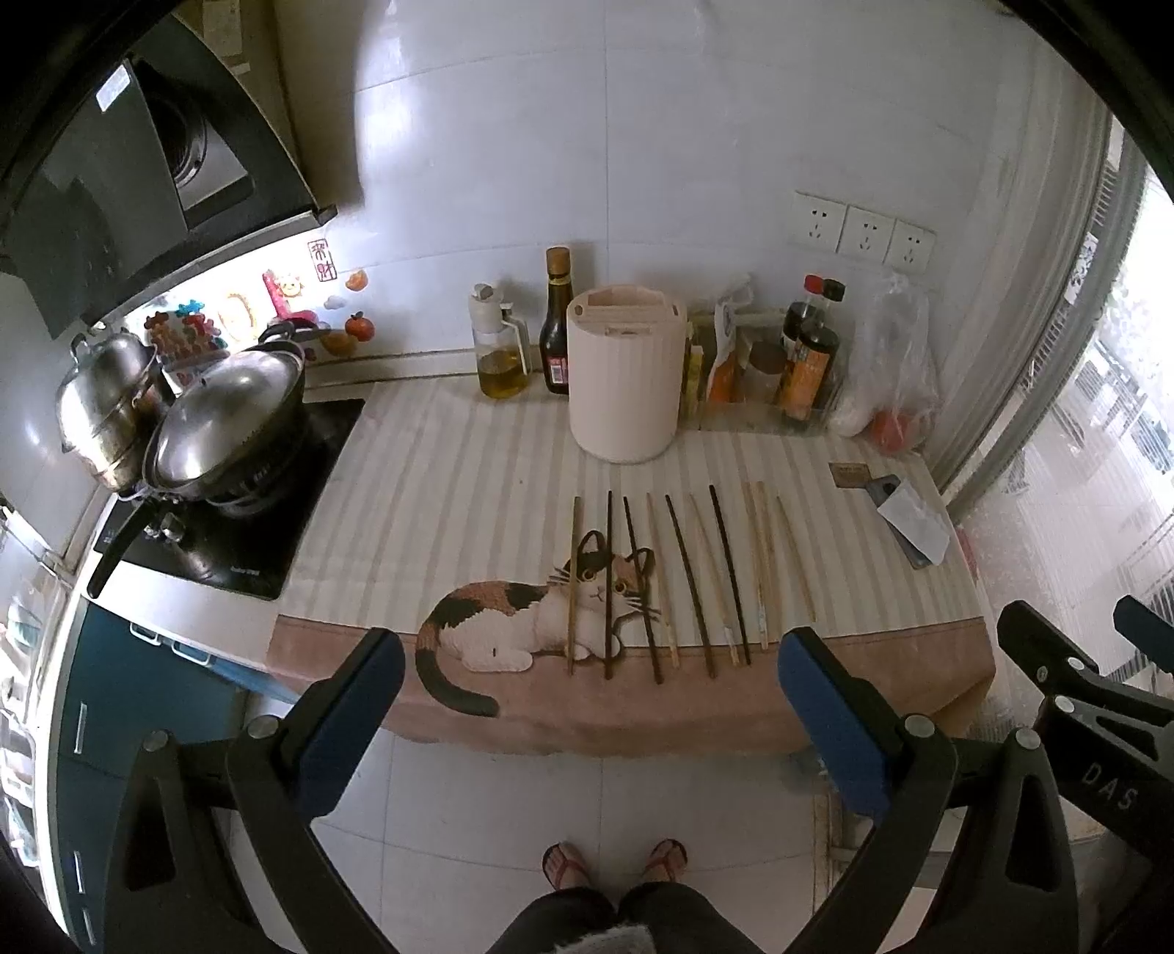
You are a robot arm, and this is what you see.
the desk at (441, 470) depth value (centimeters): 60.5
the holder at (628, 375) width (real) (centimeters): 13.8
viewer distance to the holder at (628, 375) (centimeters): 49.2
